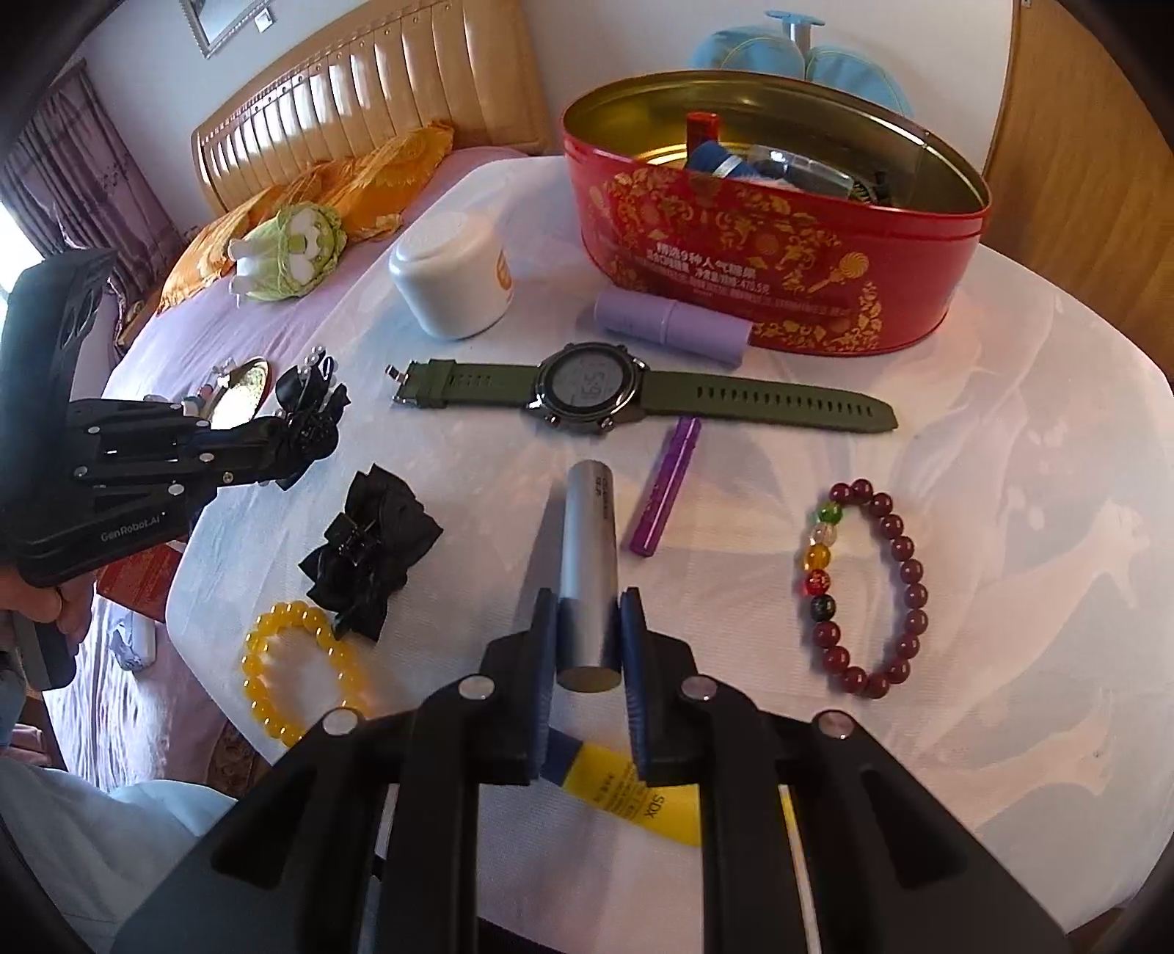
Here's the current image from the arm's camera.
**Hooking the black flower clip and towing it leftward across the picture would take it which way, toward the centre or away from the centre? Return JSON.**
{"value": "away from the centre"}

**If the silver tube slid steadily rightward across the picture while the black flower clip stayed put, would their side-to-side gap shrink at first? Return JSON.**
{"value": "no"}

